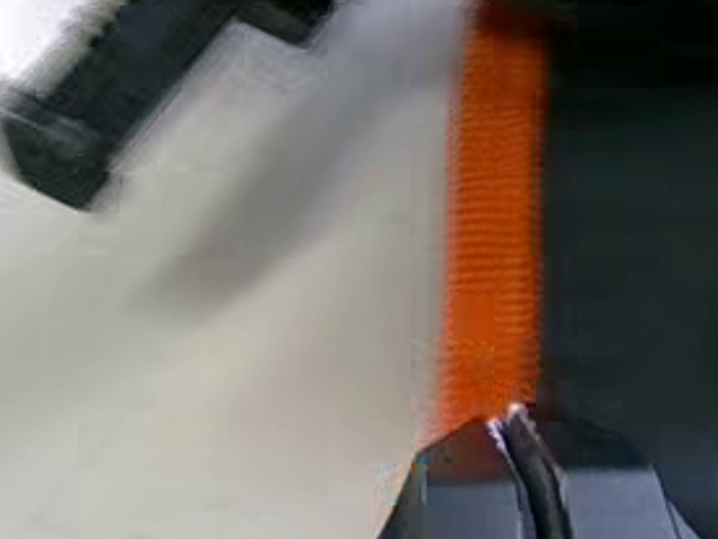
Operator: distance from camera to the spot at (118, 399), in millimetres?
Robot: Maybe 138 millimeters.
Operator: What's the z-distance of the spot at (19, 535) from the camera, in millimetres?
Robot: It's about 129 millimeters away.
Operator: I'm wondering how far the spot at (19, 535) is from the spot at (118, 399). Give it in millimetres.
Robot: It's about 21 millimeters.
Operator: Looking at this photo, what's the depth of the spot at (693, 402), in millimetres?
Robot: 107 millimeters from the camera.
